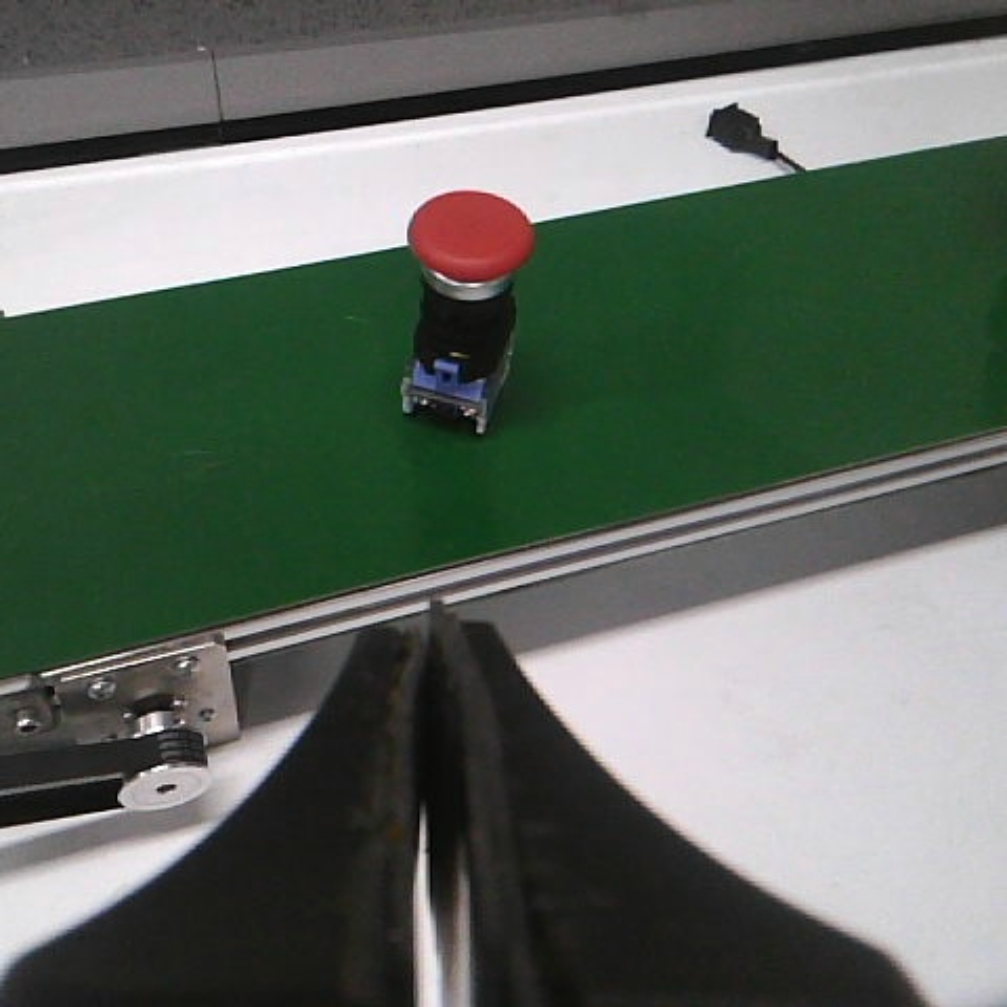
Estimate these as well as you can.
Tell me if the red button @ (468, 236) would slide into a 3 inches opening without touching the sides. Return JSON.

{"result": true}

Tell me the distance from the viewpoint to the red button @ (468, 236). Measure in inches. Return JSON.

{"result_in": 11}

